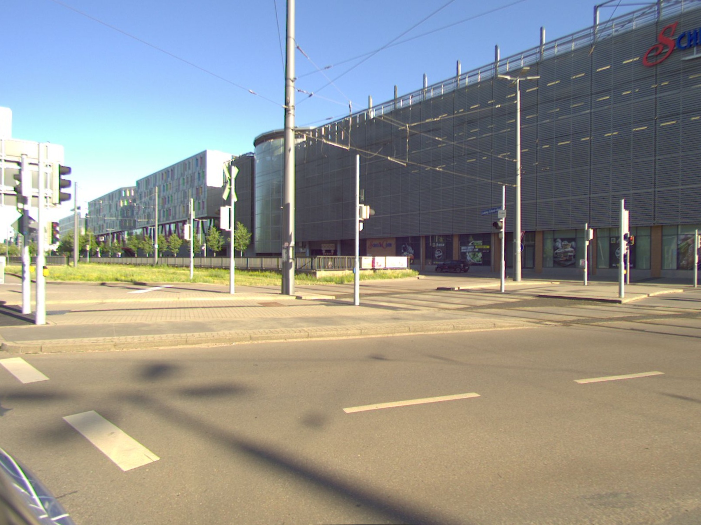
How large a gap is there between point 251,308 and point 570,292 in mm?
12191

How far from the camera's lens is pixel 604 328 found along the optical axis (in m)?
7.94

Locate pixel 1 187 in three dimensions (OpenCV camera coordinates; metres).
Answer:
(-11.39, -2.41, 14.86)

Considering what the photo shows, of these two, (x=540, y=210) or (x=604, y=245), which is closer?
(x=604, y=245)

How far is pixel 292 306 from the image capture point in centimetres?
975

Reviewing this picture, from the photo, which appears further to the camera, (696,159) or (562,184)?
(562,184)

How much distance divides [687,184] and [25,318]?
143 ft

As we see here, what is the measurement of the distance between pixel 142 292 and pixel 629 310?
41.1ft

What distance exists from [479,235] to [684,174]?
20.4 metres

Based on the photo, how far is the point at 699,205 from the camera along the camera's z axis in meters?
34.2

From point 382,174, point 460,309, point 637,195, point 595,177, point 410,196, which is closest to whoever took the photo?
point 460,309

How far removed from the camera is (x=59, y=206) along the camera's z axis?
9.39 m

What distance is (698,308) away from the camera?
11570 mm

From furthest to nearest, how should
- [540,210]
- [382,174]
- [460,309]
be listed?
[382,174], [540,210], [460,309]

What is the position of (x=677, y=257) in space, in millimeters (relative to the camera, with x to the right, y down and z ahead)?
(27837, -457, 35839)

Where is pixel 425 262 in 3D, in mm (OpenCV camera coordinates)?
(9913, -50, 57140)

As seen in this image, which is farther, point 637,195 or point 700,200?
point 637,195

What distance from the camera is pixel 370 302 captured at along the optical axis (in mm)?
11224

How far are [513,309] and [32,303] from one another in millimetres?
10424

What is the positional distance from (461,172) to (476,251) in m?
9.54

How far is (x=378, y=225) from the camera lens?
63.9 metres

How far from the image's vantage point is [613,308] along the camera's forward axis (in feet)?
37.1

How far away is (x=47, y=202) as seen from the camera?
9.06 m
